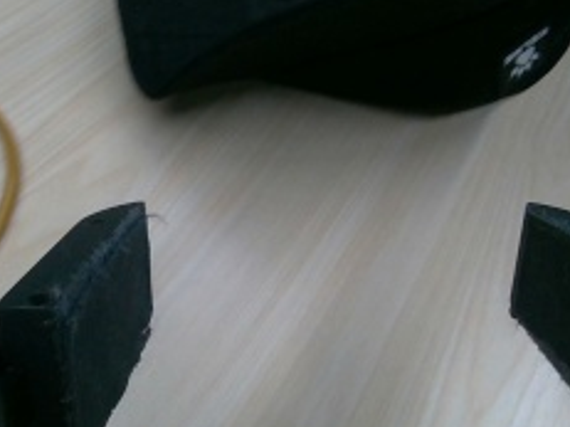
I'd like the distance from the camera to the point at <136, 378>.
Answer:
Approx. 187 millimeters
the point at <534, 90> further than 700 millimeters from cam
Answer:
No
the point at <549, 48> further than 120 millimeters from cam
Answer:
Yes
